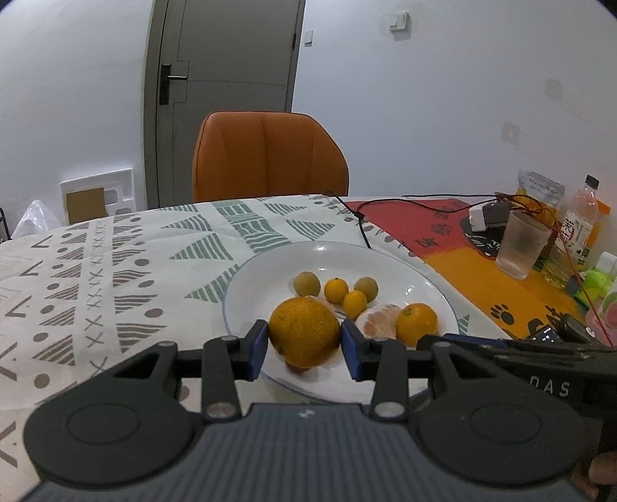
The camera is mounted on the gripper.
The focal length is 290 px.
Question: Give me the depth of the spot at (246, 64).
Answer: 52.9 inches

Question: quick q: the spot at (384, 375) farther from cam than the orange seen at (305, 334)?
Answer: no

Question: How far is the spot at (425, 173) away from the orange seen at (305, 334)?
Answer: 37.4 inches

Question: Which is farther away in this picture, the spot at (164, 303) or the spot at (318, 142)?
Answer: the spot at (318, 142)

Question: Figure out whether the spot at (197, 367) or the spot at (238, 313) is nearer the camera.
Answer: the spot at (197, 367)

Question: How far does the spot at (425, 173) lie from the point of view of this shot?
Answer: 36.3 inches

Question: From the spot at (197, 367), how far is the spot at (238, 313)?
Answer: 5.0 inches

